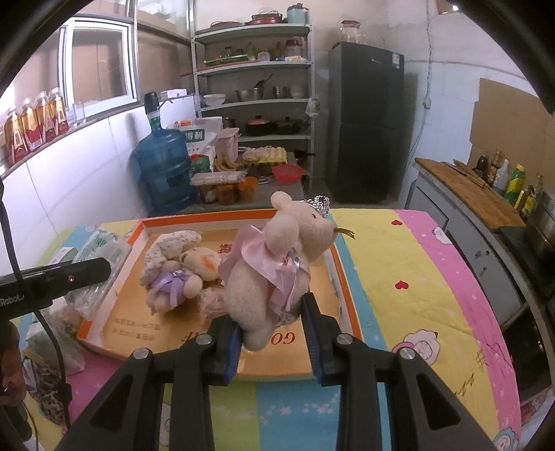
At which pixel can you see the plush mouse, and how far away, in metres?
[278,267], 0.098 metres

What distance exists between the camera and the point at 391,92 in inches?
48.18

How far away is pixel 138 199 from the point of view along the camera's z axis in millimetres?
882

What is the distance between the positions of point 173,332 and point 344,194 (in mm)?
1946

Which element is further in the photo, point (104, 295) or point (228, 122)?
point (228, 122)

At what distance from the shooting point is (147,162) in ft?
2.668

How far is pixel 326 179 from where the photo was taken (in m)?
2.114

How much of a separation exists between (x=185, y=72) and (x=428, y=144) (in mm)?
2225

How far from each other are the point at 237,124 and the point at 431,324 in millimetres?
2161

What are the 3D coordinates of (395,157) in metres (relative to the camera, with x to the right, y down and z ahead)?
(1.116, -0.793, 1.639)

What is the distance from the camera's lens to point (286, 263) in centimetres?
10.0

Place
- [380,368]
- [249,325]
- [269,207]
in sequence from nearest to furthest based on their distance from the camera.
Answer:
[380,368] → [249,325] → [269,207]

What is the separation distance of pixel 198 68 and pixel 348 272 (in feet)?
6.416

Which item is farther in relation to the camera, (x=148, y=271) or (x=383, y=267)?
(x=383, y=267)

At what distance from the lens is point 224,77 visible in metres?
1.575

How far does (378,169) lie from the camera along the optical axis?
172.3cm

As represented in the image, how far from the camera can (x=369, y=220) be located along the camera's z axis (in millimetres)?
341

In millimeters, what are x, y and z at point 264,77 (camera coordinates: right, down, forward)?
(-99, -1594, 1598)
